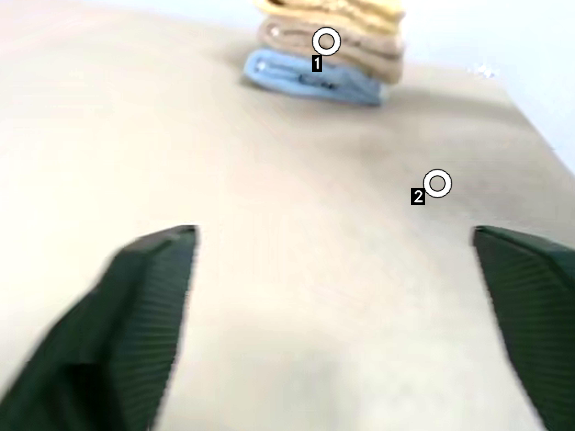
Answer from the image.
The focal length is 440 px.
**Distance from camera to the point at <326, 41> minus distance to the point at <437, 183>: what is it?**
about 9.5 centimeters

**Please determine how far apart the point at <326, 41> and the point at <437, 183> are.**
about 18.8 centimeters

